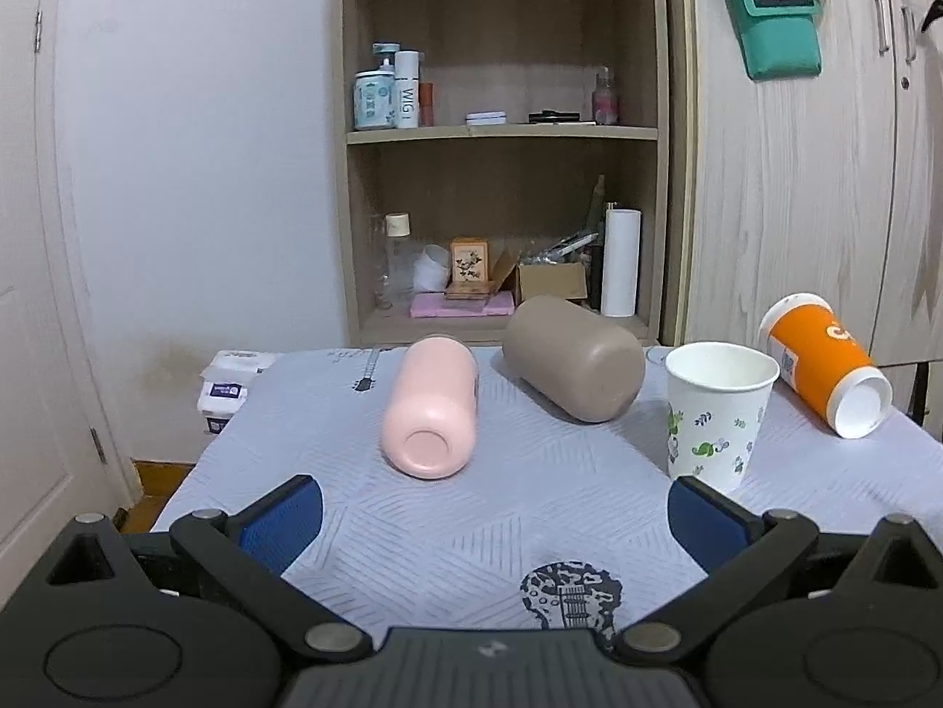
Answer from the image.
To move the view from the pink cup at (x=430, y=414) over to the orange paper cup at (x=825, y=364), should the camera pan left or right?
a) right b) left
a
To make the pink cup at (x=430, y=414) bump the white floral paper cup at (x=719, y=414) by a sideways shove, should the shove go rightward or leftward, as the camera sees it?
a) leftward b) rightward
b
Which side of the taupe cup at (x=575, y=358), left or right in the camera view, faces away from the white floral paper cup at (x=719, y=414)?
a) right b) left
b
